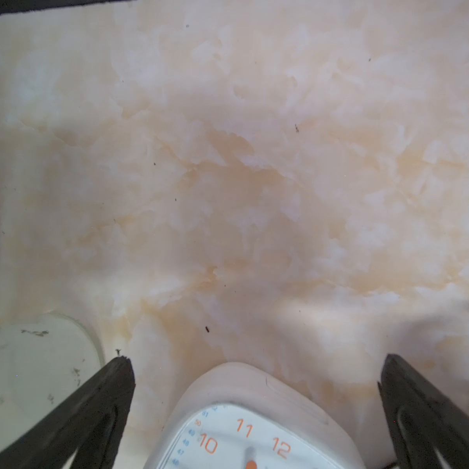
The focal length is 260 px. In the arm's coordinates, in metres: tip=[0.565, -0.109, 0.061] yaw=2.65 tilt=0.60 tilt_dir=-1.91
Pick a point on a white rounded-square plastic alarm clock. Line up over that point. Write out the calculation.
White rounded-square plastic alarm clock: at (242, 422)
Spot straight below the gripper: (260, 339)
Error right in the picture: about -0.004 m
Error up in the picture: about -0.017 m
Picture right, in the arm's axes = (cos(yaw), sin(yaw)) = (cos(2.65), sin(2.65)) = (-0.882, 0.472)
Picture up, in the arm's axes = (-sin(yaw), cos(yaw)) = (-0.472, -0.882)
Move = error right * picture right + error up * picture up = -0.004 * (-0.882, 0.472) + (-0.017) * (-0.472, -0.882) = (0.012, 0.013) m
New position = tip + move = (0.565, -0.109) + (0.012, 0.013) = (0.577, -0.096) m
Length of the move = sqrt(0.012^2 + 0.013^2) = 0.018 m
Lined up to begin with (within 0.02 m)? 0.018 < 0.02, so yes
